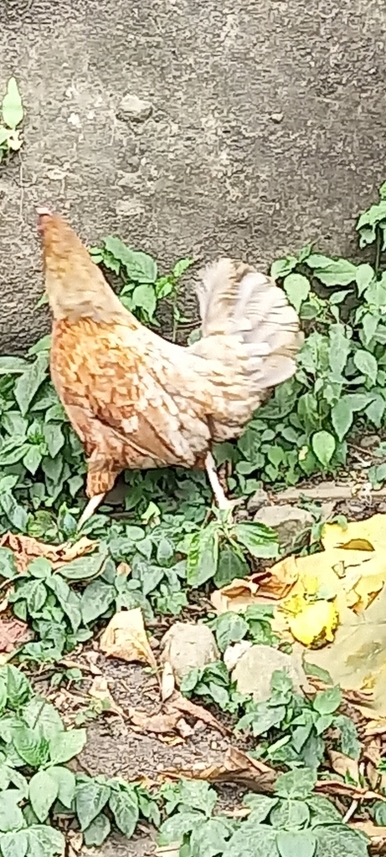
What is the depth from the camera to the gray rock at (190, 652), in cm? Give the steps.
Edges: (161, 662), (212, 632)
Actual size parallel to the image plane ≈ 14.1 cm
Size in the image = √((212 − 161)² + (662 − 632)²) = 59 px
Focal length ≈ 1290 px
Depth = focal length × actual size ÷ size in the image = 1290 × 14.1 ÷ 59 = 308.3 cm
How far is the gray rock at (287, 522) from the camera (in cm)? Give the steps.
Edges: (260, 507), (297, 540)
Actual size parallel to the image plane ≈ 13.6 cm
Size in the image = √((297 − 260)² + (540 − 507)²) = 50 px
Depth = focal length × actual size ÷ size in the image = 1290 × 13.6 ÷ 50 = 350.9 cm
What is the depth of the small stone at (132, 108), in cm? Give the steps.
Edges: (117, 109), (153, 109)
Actual size parallel to the image plane ≈ 10.2 cm
Size in the image = 153 − 117 = 36 px
Depth = focal length × actual size ÷ size in the image = 1290 × 10.2 ÷ 36 = 365.5 cm
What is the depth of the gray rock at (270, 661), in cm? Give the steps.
Edges: (231, 678), (306, 678)
Actual size parallel to the image plane ≈ 17.4 cm
Size in the image = 306 − 231 = 75 px
Depth = focal length × actual size ÷ size in the image = 1290 × 17.4 ÷ 75 = 299.3 cm
